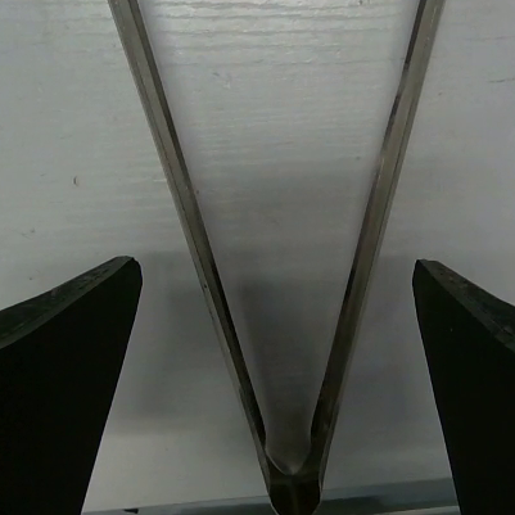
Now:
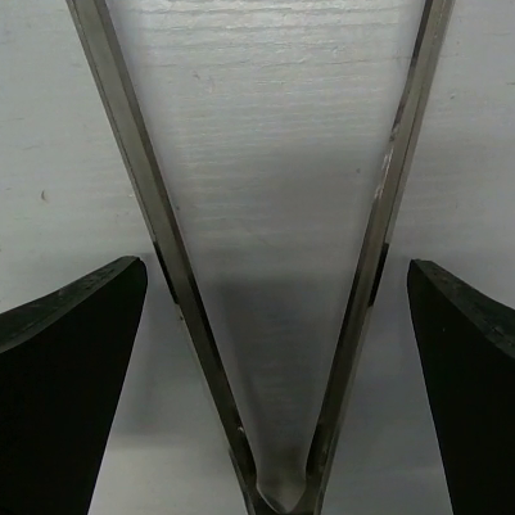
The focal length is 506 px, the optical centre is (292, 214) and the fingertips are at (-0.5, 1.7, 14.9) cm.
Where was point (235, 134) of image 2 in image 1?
[250, 125]
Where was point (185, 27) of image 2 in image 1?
[207, 30]
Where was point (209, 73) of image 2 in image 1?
[228, 71]
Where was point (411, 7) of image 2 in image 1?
[404, 14]
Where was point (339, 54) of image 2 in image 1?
[342, 55]
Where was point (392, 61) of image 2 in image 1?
[388, 61]
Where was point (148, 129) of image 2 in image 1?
[174, 120]
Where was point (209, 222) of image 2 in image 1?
[224, 204]
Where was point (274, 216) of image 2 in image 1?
[283, 200]
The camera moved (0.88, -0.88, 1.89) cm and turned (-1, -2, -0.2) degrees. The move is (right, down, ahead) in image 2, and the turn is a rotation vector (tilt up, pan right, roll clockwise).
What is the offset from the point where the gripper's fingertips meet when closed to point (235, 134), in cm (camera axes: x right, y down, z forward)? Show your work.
Same point in image 1: (250, 125)
Lens distortion: small
With the camera's turn undone = (250, 125) rotated by (1, 2, 0.2) degrees = (268, 116)
Disparity in x = 268 - 235 = 33 px
Pixels from centre = 268 - 292 = -24 px
Depth = (focal length * move right - pixels from centre * move ahead) / disparity = (506 * 0.88 - (-24) * 1.89) / 33 = (445.28 - (-45.36)) / 33 = 490.64 / 33 = 14.9 cm
Right of the camera = (x - centre x) * depth / focal length = (235 - 292) * 14.9 / 506 = -1.7 cm
Down from the camera = (y - centre y) * depth / focal length = (134 - 214) * 14.9 / 506 = -2.4 cm
From the fingertips = (right, down, depth) - fingertips = (-1.7, -2.4, 14.9) - (-0.5, 1.7, 14.9) = (-1.2, -4.1, 0.0) cm
Would closing now pinch that exact spot? no
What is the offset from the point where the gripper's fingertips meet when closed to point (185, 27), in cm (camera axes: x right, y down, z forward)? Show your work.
Same point in image 1: (207, 30)
Lens distortion: small
With the camera's turn undone = (207, 30) rotated by (1, 2, 0.2) degrees = (225, 21)
Disparity in x = 225 - 185 = 40 px
Pixels from centre = 225 - 292 = -67 px
Depth = (focal length * move right - pixels from centre * move ahead) / disparity = (506 * 0.88 - (-67) * 1.89) / 40 = (445.28 - (-126.63)) / 40 = 571.91 / 40 = 14.3 cm
Right of the camera = (x - centre x) * depth / focal length = (185 - 292) * 14.3 / 506 = -3.0 cm
Down from the camera = (y - centre y) * depth / focal length = (27 - 214) * 14.3 / 506 = -5.3 cm
From the fingertips = (right, down, depth) - fingertips = (-3.0, -5.3, 14.3) - (-0.5, 1.7, 14.9) = (-2.5, -7.0, -0.6) cm
Would closing now pinch that exact spot? no
